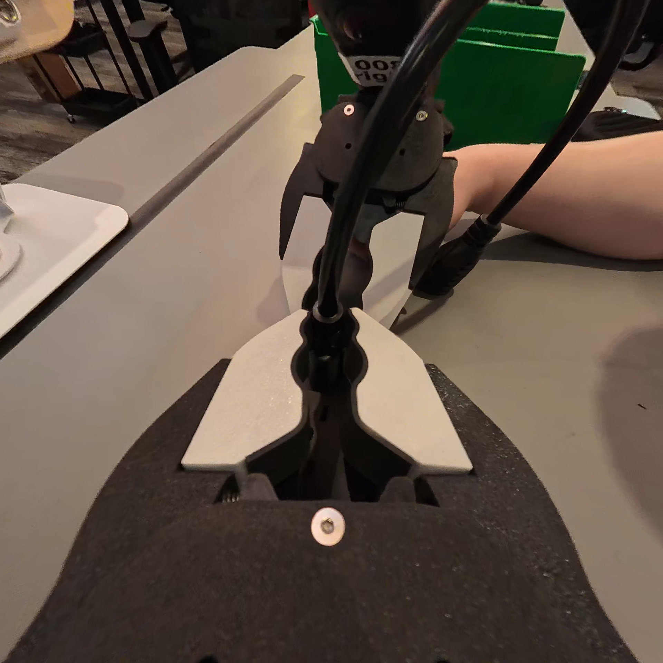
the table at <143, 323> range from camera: 8.3 in
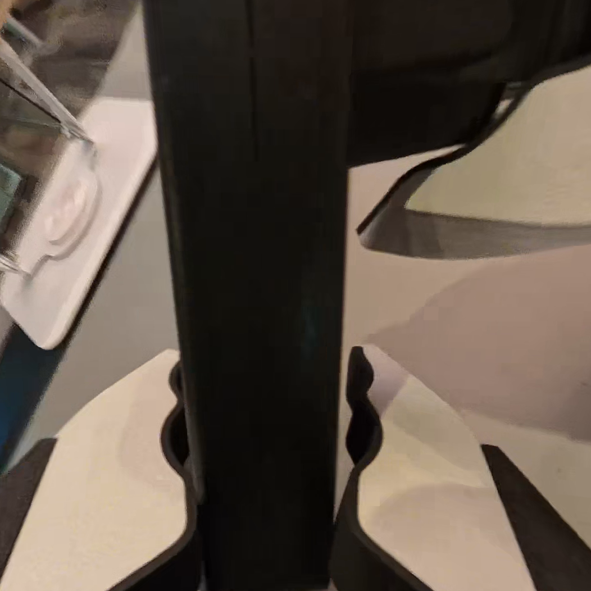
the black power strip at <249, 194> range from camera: 2.5 in
